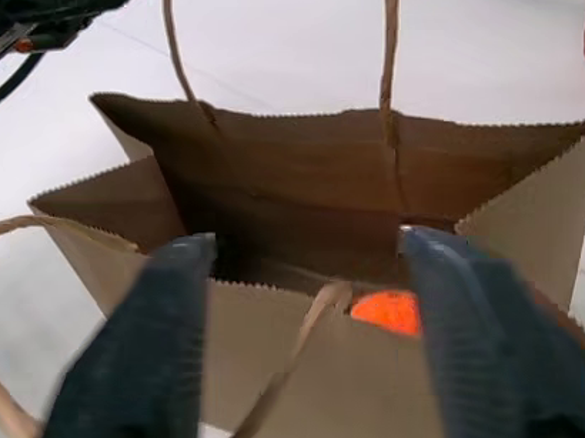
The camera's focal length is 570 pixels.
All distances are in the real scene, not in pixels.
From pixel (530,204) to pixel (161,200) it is eighteen centimetres.
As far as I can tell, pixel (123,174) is twenty-six centimetres from the camera.
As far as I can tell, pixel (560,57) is forty centimetres from the camera.
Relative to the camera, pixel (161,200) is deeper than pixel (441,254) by twenty centimetres.
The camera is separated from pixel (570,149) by seventeen centimetres.
